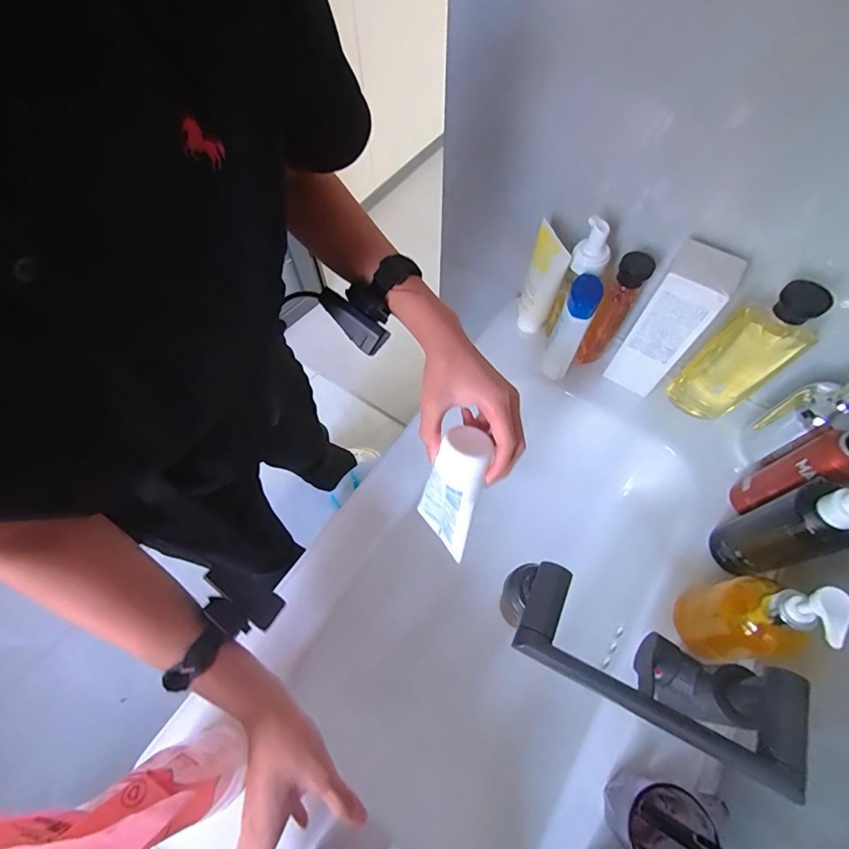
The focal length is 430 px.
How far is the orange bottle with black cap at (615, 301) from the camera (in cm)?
58.5
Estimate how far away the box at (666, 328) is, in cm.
54.8
